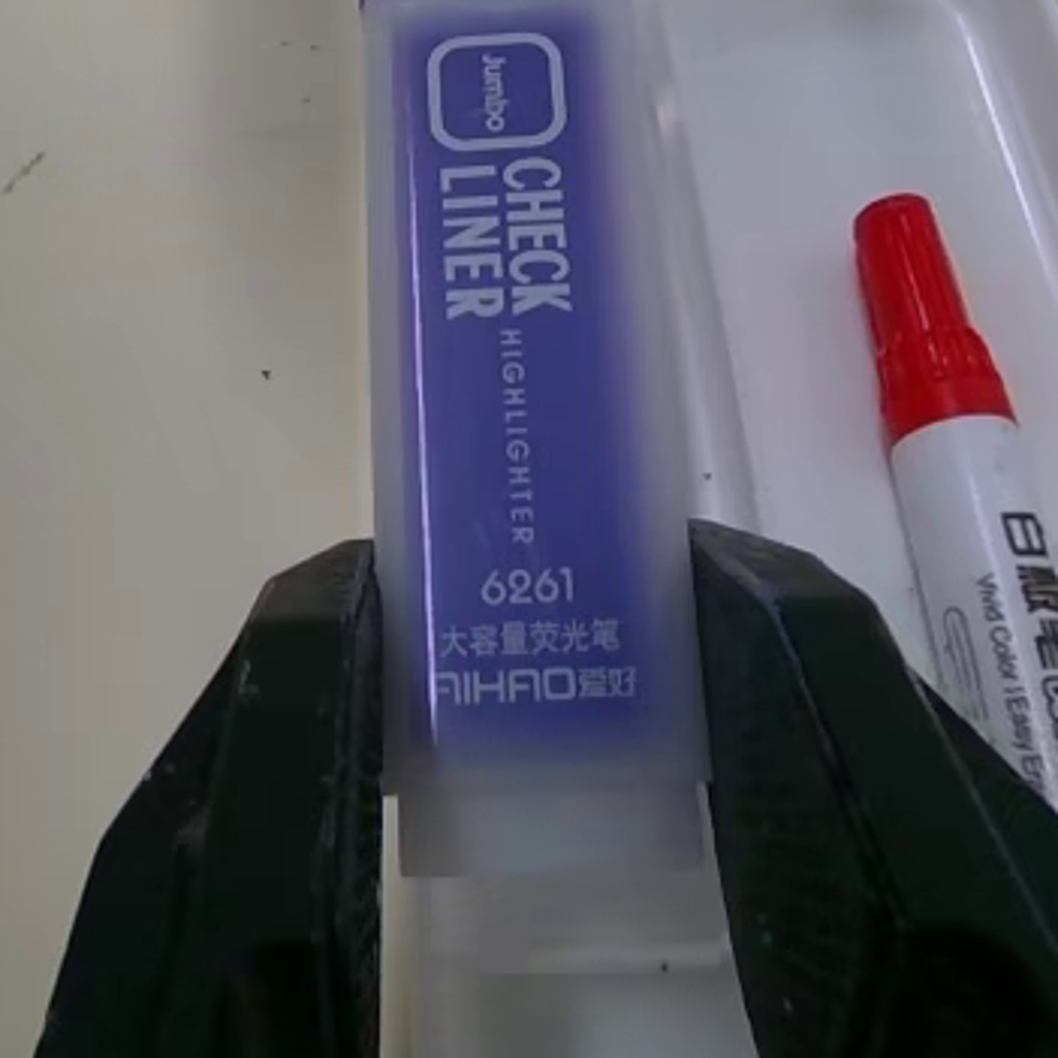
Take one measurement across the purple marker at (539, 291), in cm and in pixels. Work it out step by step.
Actual span ≈ 2.4 cm
Edge pixels: (371, 301), (660, 285)
Span in the image = √((660 - 371)² + (301 - 285)²) = 289 px
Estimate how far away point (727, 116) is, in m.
0.172
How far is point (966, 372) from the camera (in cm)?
13.6
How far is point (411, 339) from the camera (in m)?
0.095
